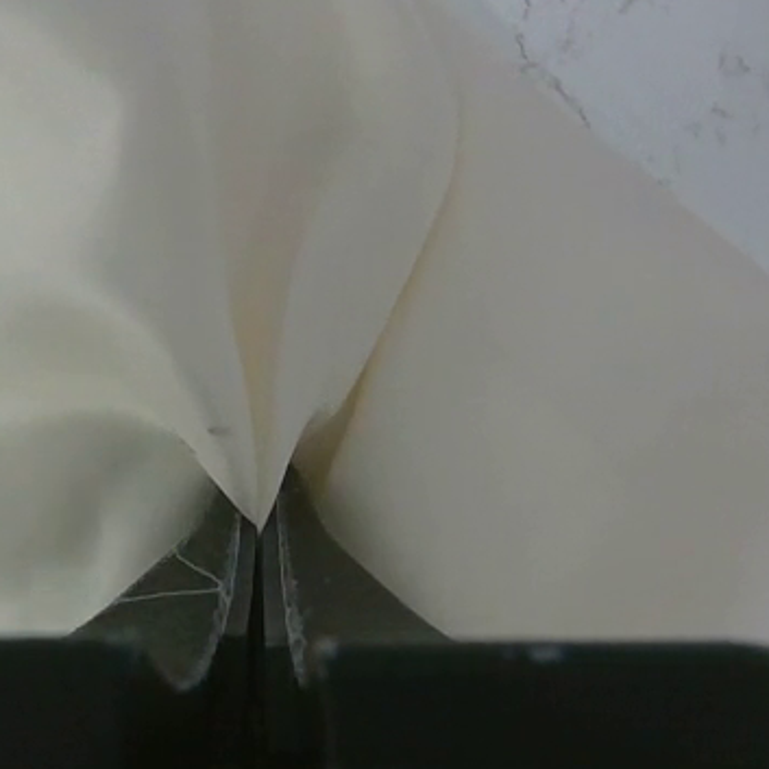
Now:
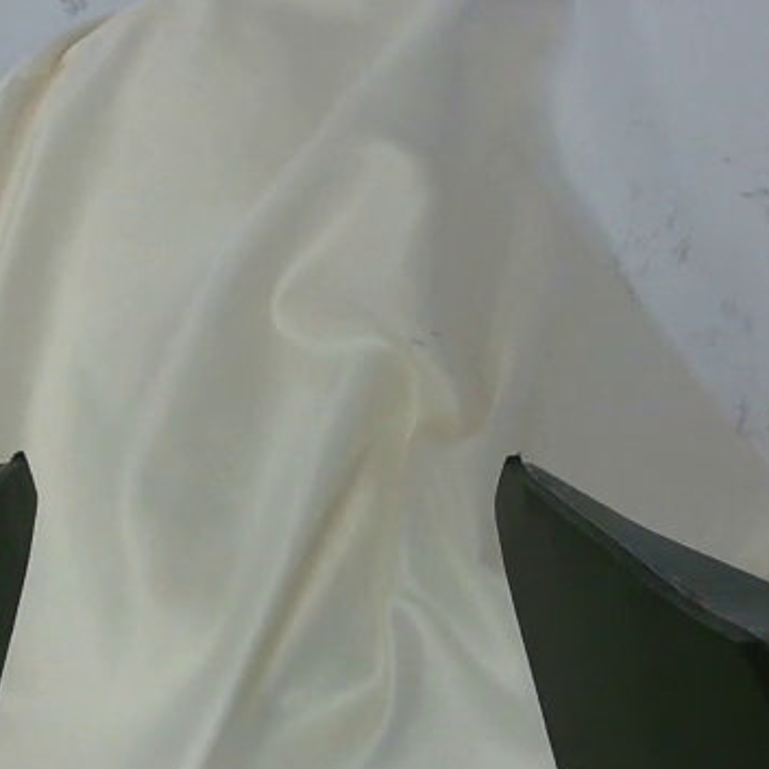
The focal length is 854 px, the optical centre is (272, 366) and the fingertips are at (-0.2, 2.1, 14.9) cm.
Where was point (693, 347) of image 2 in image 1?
[684, 152]
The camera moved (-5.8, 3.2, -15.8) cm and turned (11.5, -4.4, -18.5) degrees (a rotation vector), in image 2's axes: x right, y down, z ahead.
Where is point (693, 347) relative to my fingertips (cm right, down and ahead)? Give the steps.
In image 1: (684, 152)
Lens distortion: small
Corrected for the turn = (684, 152) rotated by (-11.5, 4.4, 18.5) degrees = (782, 475)
Disparity in y = 475 - 347 = 128 px
Pixels from centre = 475 - 366 = 109 px
Depth = (focal length * move down - pixels from centre * move ahead) / disparity = (854 * 3.2 - 109 * (-15.8)) / 128 = (2732.8 - (-1722.2)) / 128 = 4455 / 128 = 34.8 cm
Right of the camera = (x - centre x) * depth / focal length = (693 - 272) * 34.8 / 854 = 17.2 cm
Down from the camera = (y - centre y) * depth / focal length = (347 - 366) * 34.8 / 854 = -0.8 cm
From the fingertips = (right, down, depth) - fingertips = (17.2, -0.8, 34.8) - (-0.2, 2.1, 14.9) = (17.4, -2.9, 19.9) cm
Between the fingers? no
